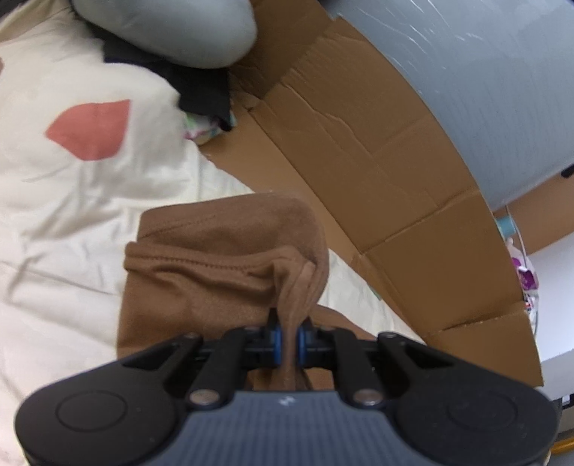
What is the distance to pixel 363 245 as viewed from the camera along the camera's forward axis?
0.41m

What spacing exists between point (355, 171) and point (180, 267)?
11.73 inches

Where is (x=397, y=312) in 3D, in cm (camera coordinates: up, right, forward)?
(-12.8, 18.2, 41.6)

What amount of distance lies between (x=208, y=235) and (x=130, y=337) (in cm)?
7.5

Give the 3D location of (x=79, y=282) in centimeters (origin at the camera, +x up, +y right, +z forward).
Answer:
(-3.2, -14.4, 15.0)

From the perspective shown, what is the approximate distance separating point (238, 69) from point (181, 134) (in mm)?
218

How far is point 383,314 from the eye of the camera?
362 mm

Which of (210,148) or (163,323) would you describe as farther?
(210,148)

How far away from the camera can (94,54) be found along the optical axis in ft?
0.55

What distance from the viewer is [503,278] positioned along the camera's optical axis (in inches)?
11.89

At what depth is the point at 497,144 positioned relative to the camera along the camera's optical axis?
0.901ft

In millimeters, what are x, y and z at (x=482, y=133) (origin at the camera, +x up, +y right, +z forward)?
(135, 255, 280)

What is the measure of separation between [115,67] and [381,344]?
10.83 inches

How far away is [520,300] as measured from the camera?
29.5 cm

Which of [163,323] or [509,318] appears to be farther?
[509,318]

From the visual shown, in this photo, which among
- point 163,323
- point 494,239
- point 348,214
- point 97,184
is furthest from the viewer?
point 348,214

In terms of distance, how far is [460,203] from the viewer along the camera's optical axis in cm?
30.5

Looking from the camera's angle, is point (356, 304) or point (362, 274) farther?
point (362, 274)

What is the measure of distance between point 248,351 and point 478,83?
380 millimetres

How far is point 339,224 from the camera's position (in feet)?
1.38

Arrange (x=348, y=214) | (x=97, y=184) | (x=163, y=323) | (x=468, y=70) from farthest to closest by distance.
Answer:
(x=348, y=214) → (x=468, y=70) → (x=97, y=184) → (x=163, y=323)

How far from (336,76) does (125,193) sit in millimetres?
293

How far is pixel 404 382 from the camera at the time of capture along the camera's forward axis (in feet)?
0.20
